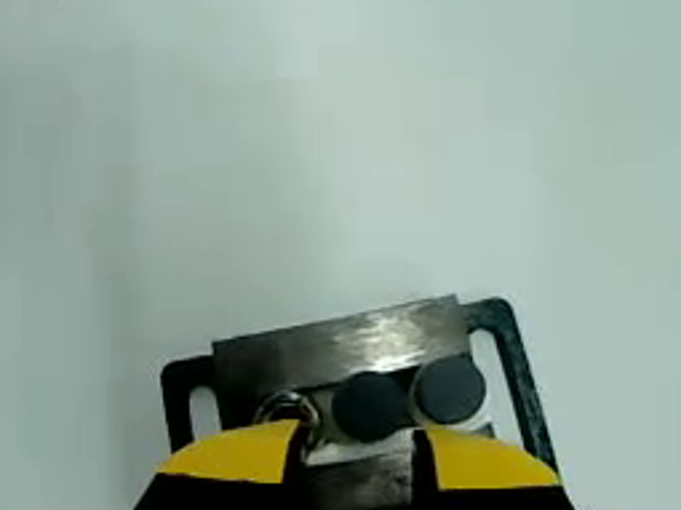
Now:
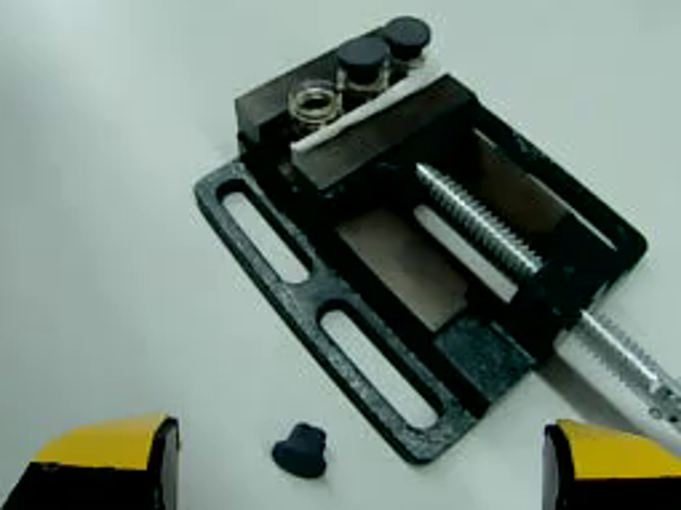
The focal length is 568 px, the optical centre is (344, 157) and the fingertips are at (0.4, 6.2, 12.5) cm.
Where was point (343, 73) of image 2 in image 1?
[332, 414]
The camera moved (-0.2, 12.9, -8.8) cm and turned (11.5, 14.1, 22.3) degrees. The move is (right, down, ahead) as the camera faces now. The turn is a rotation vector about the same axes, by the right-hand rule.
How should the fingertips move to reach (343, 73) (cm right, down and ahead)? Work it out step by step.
In image 1: (332, 414)
Lens distortion: noticeable, but triangulation still works here
With the camera's turn undone = (332, 414) rotated by (-11.5, -14.1, -22.3) degrees = (320, 581)
Shift in y = 581 - 73 = 508 px
Pixels from centre = 581 - 157 = 424 px
Depth = (focal length × move down - pixels from centre × move ahead) / shift = (568 × 12.9 - 424 × (-8.8)) / 508 = (7327.2 - (-3731.2)) / 508 = 11058.4 / 508 = 21.8 cm
Right of the camera = (x - centre x) × depth / focal length = (343 - 344) × 21.8 / 568 = 0.0 cm
Down from the camera = (y - centre y) × depth / focal length = (73 - 157) × 21.8 / 568 = -3.2 cm
Offset = (right, down, depth) - fingertips = (0.0, -3.2, 21.8) - (0.4, 6.2, 12.5) = (-0.4, -9.4, 9.3) cm
Between the fingers? no
